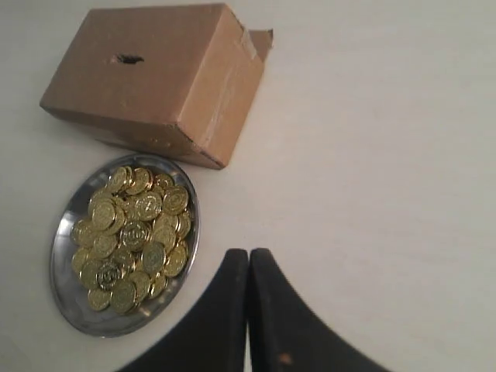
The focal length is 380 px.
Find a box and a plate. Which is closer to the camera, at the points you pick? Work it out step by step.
Box: at (155, 77), depth ≈ 36.9 cm
Plate: at (65, 297), depth ≈ 43.8 cm
Compare the depths: 36.9 < 43.8
Answer: box
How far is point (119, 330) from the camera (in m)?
0.395
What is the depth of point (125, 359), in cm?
39.3
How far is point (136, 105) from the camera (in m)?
0.364
